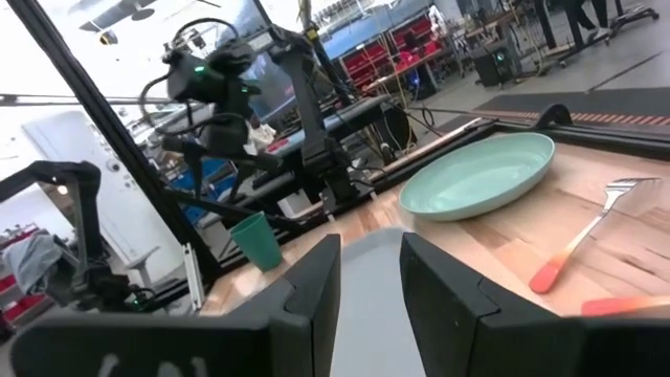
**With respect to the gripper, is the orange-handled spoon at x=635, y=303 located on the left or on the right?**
right

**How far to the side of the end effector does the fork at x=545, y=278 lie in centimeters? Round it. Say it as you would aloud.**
nineteen centimetres right

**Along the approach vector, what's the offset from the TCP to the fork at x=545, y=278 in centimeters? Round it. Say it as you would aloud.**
eighteen centimetres

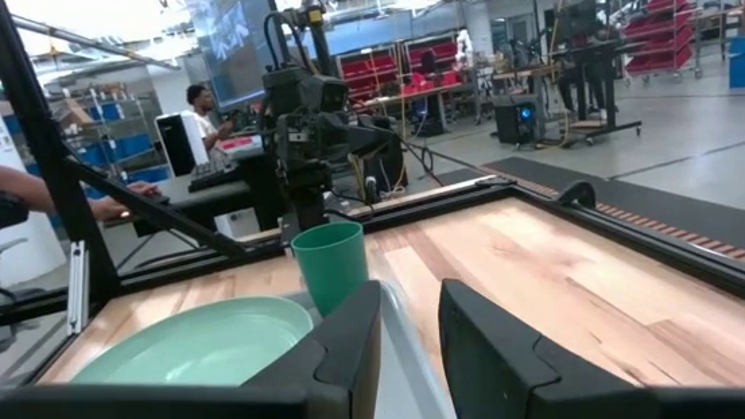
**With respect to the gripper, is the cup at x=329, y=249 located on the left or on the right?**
left

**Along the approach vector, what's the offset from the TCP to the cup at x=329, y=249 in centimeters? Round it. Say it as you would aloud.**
thirty-two centimetres

